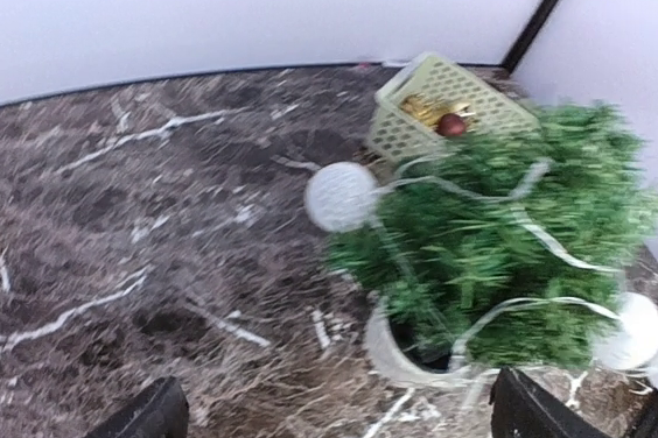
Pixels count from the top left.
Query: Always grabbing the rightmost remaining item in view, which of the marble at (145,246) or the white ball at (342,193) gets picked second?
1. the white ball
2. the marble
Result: 2.
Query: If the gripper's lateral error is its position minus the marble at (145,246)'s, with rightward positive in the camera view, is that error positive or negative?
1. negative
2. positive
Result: 2.
